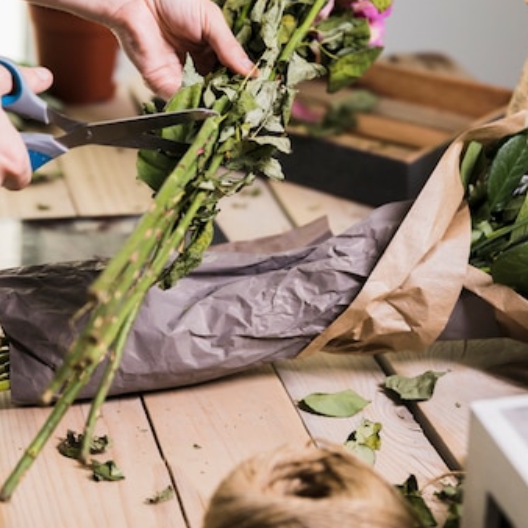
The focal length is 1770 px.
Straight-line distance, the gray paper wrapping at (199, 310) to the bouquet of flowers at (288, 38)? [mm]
276
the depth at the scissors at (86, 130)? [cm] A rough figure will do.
138
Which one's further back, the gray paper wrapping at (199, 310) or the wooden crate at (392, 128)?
wooden crate
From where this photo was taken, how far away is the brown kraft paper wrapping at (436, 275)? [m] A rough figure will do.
1.45
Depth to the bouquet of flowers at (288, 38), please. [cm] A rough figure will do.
157
